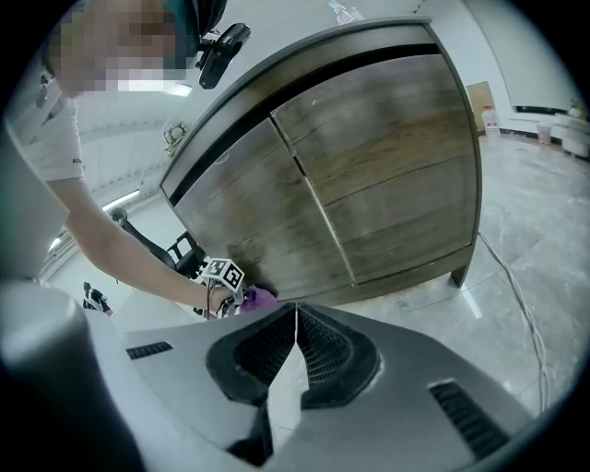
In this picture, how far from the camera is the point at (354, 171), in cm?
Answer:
22.5 centimeters or so.
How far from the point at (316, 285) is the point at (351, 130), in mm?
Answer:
approx 380 millimeters
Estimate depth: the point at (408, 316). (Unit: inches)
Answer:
Roughly 14.8 inches from the viewpoint.
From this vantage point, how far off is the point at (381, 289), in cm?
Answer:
36.1 centimeters, roughly.
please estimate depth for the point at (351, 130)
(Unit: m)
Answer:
About 0.190 meters from the camera.
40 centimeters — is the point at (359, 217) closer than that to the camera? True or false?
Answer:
True.
